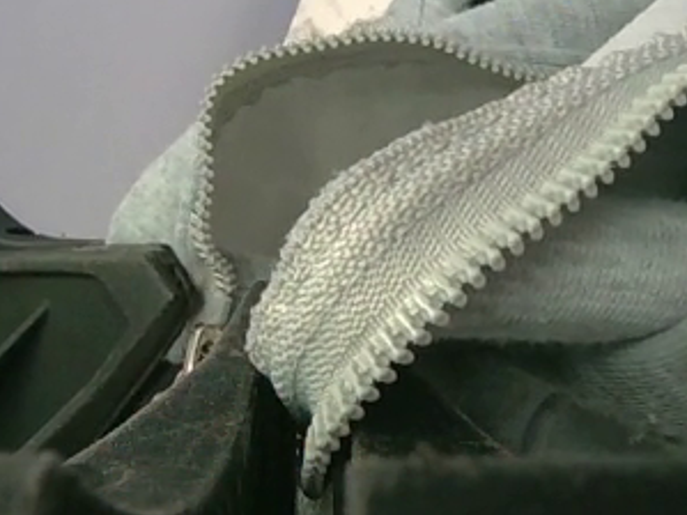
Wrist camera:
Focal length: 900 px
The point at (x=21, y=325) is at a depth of 7.5 in.
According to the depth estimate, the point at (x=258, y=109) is 6.1 in from the camera.
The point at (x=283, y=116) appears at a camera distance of 6.1 in.
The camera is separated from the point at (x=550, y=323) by 4.4 in.
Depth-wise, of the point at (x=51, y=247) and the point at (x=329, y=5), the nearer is the point at (x=51, y=247).
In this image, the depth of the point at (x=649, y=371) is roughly 4.9 in.
